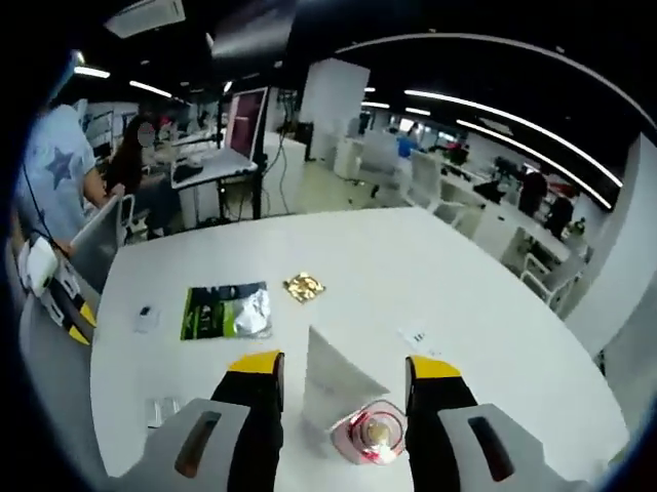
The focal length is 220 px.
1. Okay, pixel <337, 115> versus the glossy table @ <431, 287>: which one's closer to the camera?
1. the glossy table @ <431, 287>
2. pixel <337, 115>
1
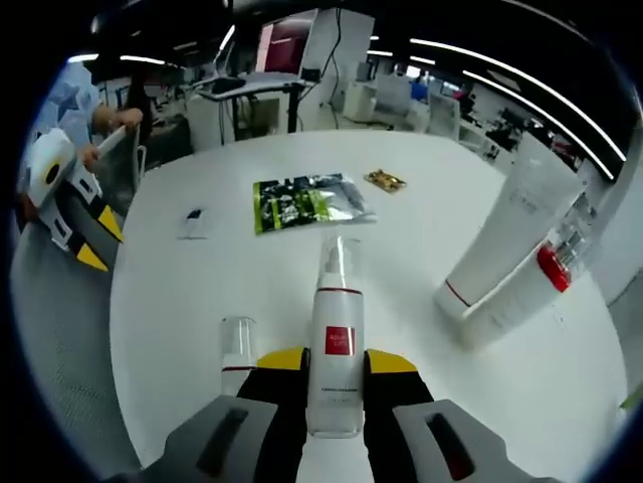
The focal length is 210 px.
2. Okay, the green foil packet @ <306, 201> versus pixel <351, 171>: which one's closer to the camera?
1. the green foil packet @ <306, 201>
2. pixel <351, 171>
1
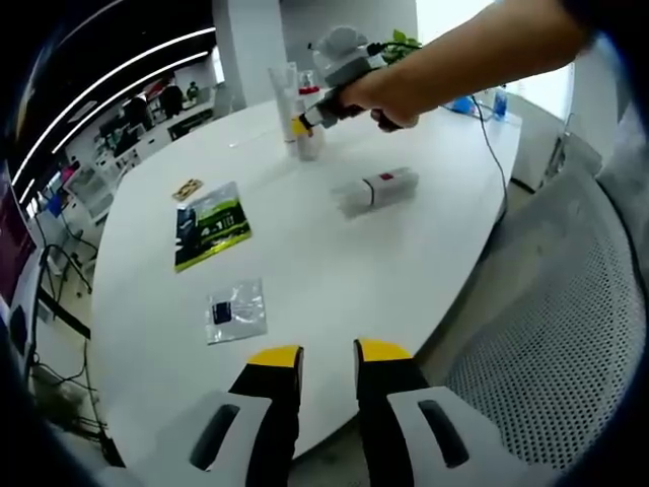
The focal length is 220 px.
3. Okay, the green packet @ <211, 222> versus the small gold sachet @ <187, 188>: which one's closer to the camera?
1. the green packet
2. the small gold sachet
1
